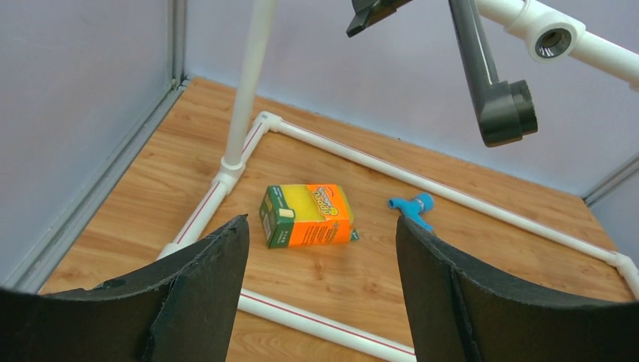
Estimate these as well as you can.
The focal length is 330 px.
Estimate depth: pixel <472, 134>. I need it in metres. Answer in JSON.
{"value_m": 0.851}

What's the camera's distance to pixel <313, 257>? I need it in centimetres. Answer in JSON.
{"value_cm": 50.9}

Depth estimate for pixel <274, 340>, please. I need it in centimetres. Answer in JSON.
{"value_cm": 40.6}

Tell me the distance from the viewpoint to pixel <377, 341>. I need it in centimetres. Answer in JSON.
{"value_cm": 43.5}

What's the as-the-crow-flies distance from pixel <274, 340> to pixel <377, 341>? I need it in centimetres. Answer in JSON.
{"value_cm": 13.7}

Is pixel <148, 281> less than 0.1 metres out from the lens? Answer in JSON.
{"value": true}

